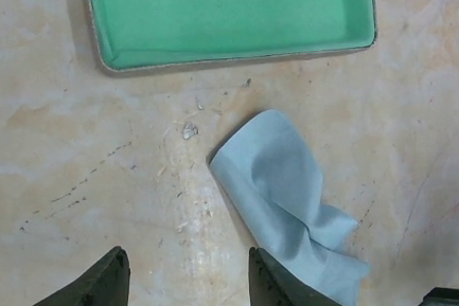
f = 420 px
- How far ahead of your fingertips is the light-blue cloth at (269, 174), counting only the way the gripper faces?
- It's 85mm.
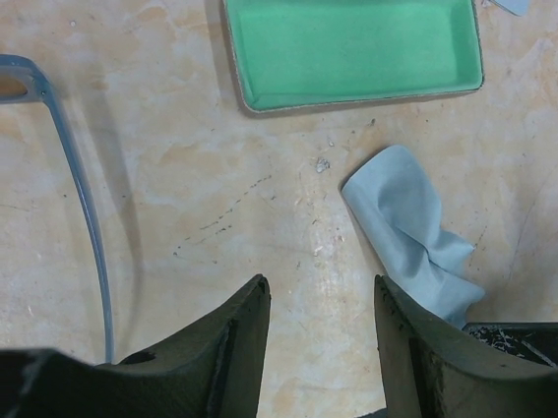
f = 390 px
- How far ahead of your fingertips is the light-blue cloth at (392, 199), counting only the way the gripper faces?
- It's 94mm.
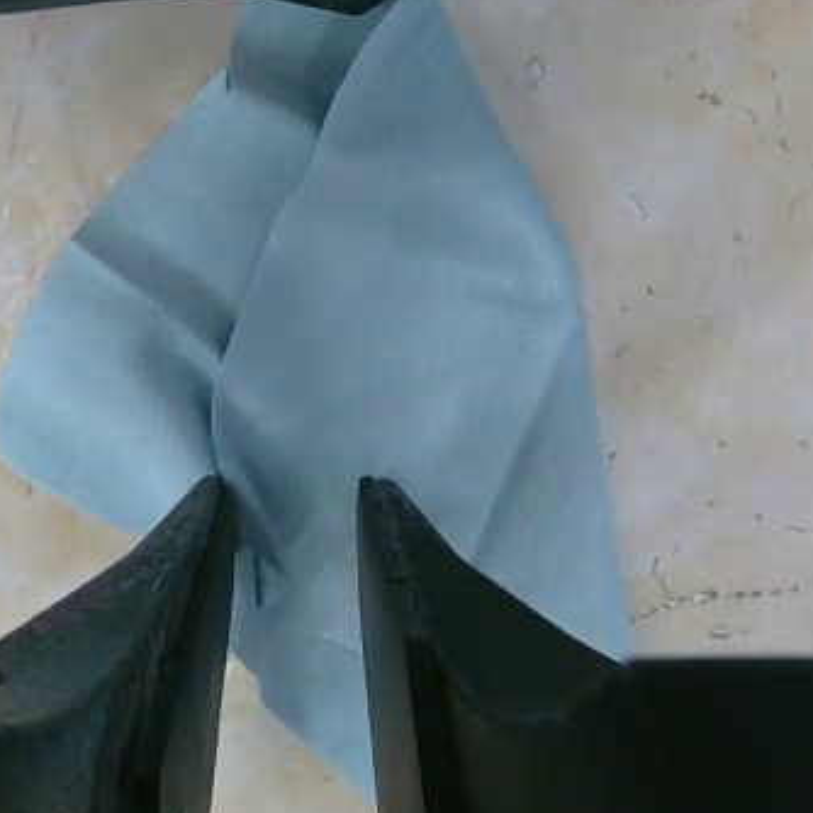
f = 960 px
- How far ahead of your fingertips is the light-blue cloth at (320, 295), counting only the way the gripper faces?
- It's 24mm.
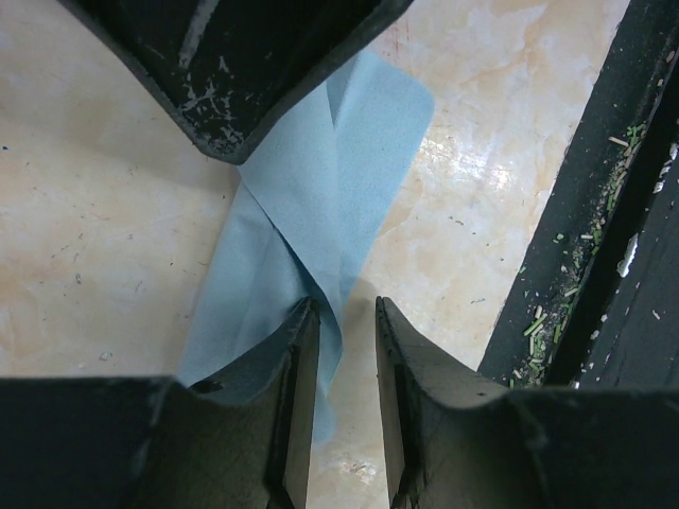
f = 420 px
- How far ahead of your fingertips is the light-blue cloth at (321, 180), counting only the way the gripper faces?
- It's 30mm.
